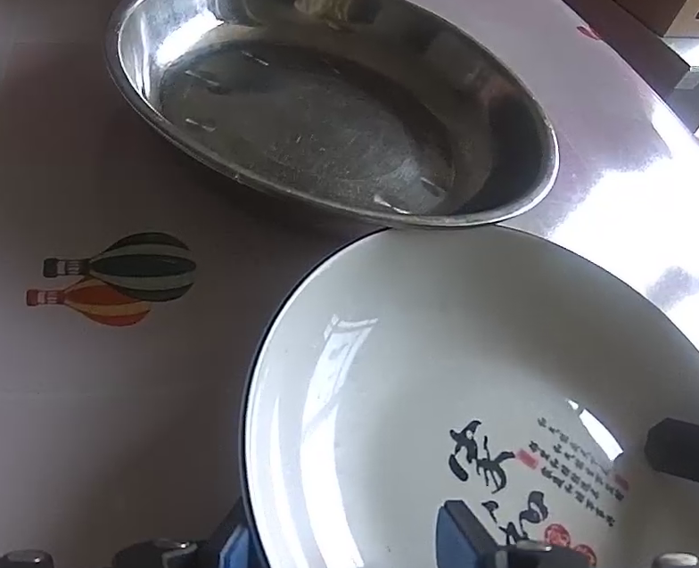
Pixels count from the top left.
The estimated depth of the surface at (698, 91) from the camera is 1048 mm.
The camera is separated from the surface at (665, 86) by 973 mm.
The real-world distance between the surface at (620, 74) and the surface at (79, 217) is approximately 447 mm.
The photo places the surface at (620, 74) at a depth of 496 mm.
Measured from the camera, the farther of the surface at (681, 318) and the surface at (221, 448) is the surface at (681, 318).
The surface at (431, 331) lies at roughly 203 mm from the camera.
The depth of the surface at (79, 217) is 218 mm.
